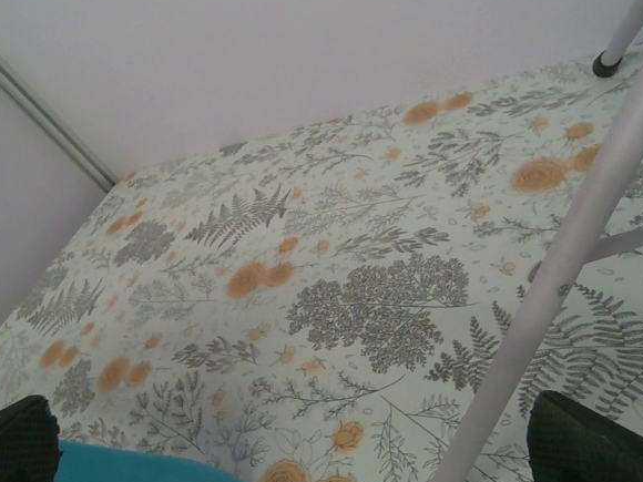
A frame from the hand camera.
Need the closer of the surface at column 361, row 437 and the surface at column 366, row 278 to the camera.
the surface at column 361, row 437
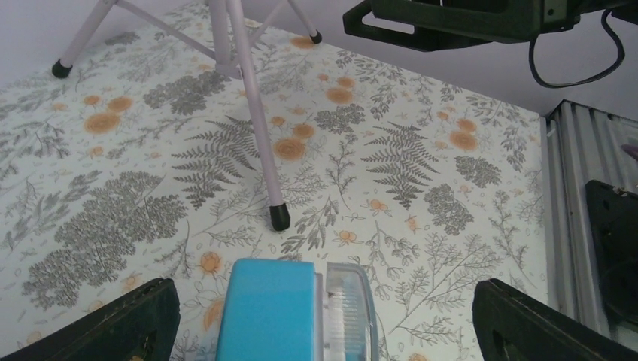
Need the closer of the surface at column 144, row 112 and the surface at column 87, row 50 to the camera.
the surface at column 144, row 112
